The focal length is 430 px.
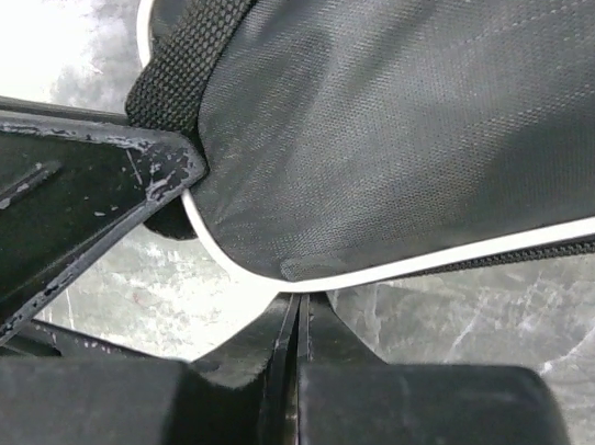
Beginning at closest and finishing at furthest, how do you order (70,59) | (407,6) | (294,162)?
(407,6) → (294,162) → (70,59)

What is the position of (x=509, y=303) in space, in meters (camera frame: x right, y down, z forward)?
(0.061, 0.023, 0.121)

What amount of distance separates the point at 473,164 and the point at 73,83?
0.16m

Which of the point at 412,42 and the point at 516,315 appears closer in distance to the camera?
the point at 412,42

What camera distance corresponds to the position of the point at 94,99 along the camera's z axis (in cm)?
17.5

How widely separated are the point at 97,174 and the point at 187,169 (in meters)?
0.02

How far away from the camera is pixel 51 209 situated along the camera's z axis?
0.11m

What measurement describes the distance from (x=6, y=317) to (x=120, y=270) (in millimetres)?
89

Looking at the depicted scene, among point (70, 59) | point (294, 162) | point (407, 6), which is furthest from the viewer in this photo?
point (70, 59)

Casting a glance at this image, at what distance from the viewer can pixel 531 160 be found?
9.3 cm

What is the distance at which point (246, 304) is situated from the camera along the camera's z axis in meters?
0.17

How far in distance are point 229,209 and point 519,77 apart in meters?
0.08

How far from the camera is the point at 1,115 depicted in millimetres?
101

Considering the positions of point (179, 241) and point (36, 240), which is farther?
point (179, 241)

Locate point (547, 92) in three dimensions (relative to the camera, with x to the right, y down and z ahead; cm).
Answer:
(5.3, -2.7, 8.8)

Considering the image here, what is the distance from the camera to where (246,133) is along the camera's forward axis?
0.12 metres

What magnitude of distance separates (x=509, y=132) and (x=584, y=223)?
1.03 inches

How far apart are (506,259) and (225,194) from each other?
0.263ft

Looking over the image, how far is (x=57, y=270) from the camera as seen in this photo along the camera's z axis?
114 mm

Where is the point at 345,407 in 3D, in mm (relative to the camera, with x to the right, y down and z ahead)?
(3, 13, 31)

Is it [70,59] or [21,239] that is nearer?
[21,239]

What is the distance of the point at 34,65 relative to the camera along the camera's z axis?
186 millimetres

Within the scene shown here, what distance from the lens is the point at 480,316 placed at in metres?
0.13
